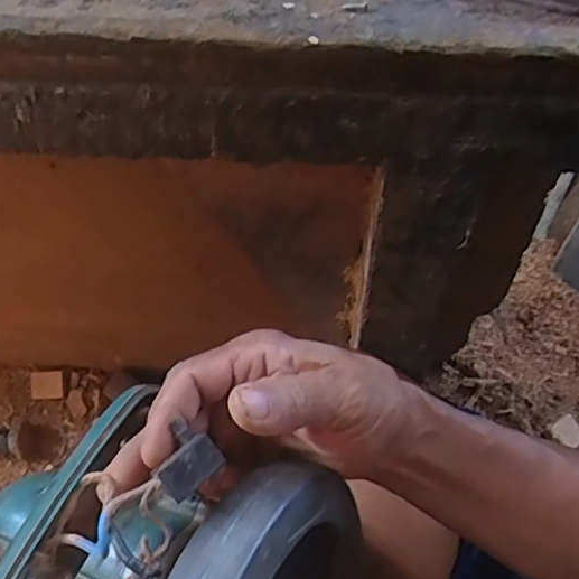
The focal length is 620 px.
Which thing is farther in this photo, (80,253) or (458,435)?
(80,253)

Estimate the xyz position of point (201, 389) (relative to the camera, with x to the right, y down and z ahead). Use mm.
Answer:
(-44, 49, 306)

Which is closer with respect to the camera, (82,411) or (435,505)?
(435,505)

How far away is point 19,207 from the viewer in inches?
24.52

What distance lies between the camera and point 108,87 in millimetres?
358

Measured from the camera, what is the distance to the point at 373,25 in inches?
13.61

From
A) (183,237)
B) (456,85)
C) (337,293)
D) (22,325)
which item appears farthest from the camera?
(22,325)

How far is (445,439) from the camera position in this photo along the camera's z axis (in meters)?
0.360

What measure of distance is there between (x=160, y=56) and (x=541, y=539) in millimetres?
356

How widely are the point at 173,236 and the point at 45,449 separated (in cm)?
37.2

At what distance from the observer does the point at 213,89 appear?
366 millimetres

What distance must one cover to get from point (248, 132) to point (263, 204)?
4.42 inches

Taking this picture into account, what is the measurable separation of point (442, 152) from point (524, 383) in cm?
51.1

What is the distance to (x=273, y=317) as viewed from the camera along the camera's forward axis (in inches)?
28.67

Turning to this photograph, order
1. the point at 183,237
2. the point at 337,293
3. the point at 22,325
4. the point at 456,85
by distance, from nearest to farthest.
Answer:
the point at 456,85
the point at 337,293
the point at 183,237
the point at 22,325

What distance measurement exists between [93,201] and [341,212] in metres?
0.271

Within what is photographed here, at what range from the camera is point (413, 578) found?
46.6 centimetres

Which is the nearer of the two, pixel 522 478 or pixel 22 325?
pixel 522 478

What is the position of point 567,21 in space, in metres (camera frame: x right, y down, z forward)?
(0.160, -0.155, 0.367)

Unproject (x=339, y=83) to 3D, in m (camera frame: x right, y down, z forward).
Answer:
(0.029, -0.119, 0.359)

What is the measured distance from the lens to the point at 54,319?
75.3 cm

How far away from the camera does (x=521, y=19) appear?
36.7 centimetres

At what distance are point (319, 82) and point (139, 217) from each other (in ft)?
1.053
